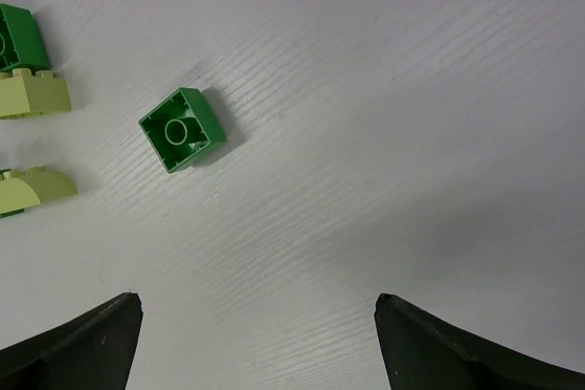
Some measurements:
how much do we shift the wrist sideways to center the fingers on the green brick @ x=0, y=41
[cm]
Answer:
15.0 cm to the left
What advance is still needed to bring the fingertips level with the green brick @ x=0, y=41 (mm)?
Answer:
roughly 161 mm
